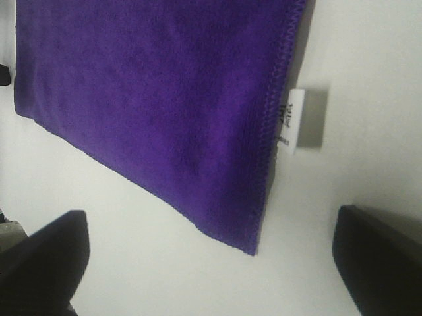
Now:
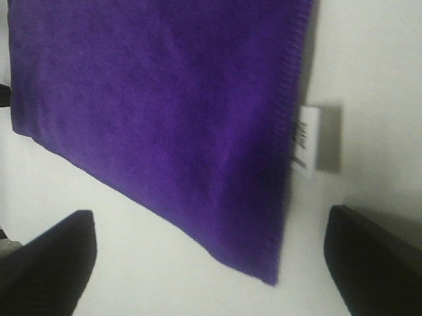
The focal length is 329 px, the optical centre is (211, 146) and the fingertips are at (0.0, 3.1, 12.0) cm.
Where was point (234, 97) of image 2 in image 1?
[228, 80]
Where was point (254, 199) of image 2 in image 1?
[242, 175]
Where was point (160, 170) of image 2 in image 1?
[154, 150]
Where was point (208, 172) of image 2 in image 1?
[200, 151]
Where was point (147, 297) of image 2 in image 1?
[138, 268]
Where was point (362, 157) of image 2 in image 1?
[340, 136]
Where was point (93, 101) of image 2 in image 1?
[94, 83]
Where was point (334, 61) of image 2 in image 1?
[324, 49]
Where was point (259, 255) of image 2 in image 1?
[241, 228]
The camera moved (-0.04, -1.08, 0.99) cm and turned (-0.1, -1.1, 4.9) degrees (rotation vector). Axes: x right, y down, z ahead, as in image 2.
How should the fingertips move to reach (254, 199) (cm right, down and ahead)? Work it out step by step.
Same point in image 1: (242, 175)
Lens distortion: small
Without the rotation = (242, 175) rotated by (0.1, 1.1, -4.9) degrees = (251, 171)
Disparity in y = 171 - 199 = -28 px
Pixels from centre = 171 - 146 = 25 px
Depth = (focal length · move down - pixels from centre · move ahead) / disparity = (329 · (-1.08) - 25 · 0.99) / (-28) = (-355.32 - 24.75) / (-28) = -380.07 / (-28) = 13.6 cm
Right of the camera = (x - centre x) · depth / focal length = (254 - 211) · 13.6 / 329 = 1.8 cm
Down from the camera = (y - centre y) · depth / focal length = (199 - 146) · 13.6 / 329 = 2.2 cm
From the fingertips = (right, down, depth) - fingertips = (1.8, 2.2, 13.6) - (0.0, 3.1, 12.0) = (1.8, -0.9, 1.6) cm
Between the fingers? no
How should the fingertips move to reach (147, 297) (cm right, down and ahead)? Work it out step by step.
Same point in image 1: (138, 268)
Lens distortion: small
Without the rotation = (138, 268) rotated by (0.1, 1.1, -4.9) degrees = (155, 272)
Disparity in y = 272 - 297 = -25 px
Pixels from centre = 272 - 146 = 126 px
Depth = (focal length · move down - pixels from centre · move ahead) / disparity = (329 · (-1.08) - 126 · 0.99) / (-25) = (-355.32 - 124.74) / (-25) = -480.06 / (-25) = 19.2 cm
Right of the camera = (x - centre x) · depth / focal length = (147 - 211) · 19.2 / 329 = -3.7 cm
Down from the camera = (y - centre y) · depth / focal length = (297 - 146) · 19.2 / 329 = 8.8 cm
From the fingertips = (right, down, depth) - fingertips = (-3.7, 8.8, 19.2) - (0.0, 3.1, 12.0) = (-3.7, 5.7, 7.2) cm
Between the fingers? no
